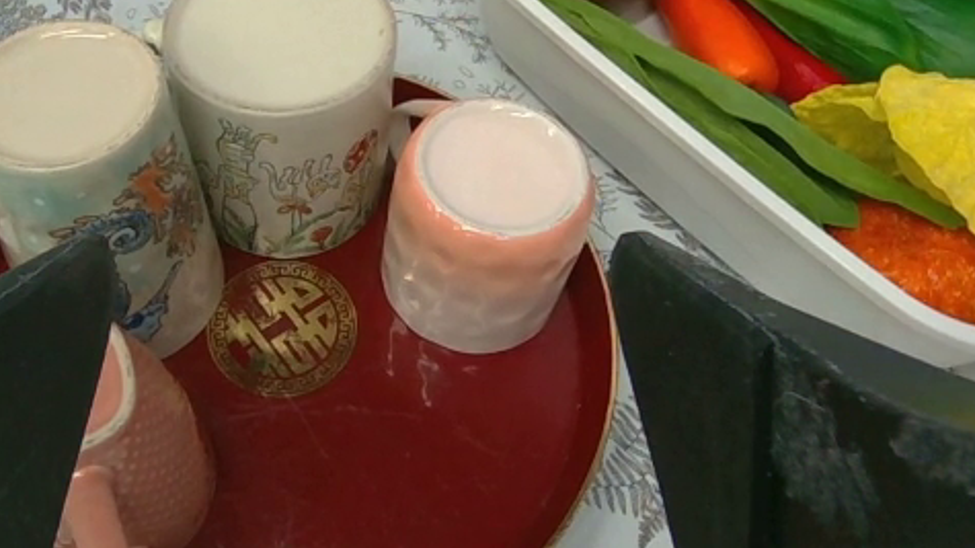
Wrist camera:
### In the frame, is the pink mug at (142, 473) to the right or to the left of the tray at (409, 456)?
Left

### Looking at this image, if the gripper moves 4 cm forward, will the fingertips travel beyond the pink mug at (142, 473)? Yes or no?
Yes

### Would the fingertips move past the tray at (409, 456) with the gripper advancing 3 cm? Yes or no?
No

